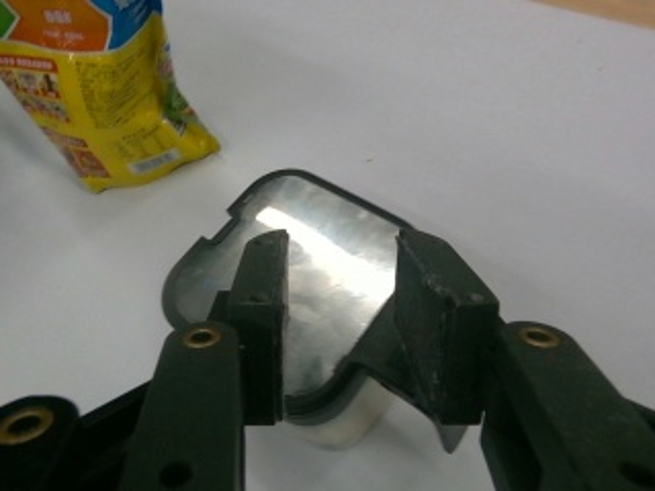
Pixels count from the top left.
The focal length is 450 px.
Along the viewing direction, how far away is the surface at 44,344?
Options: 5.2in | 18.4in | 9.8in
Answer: 9.8in
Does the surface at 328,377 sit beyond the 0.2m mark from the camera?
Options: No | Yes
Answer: No
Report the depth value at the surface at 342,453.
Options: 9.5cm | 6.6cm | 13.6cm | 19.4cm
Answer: 19.4cm
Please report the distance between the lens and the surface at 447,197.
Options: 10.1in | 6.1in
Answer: 10.1in
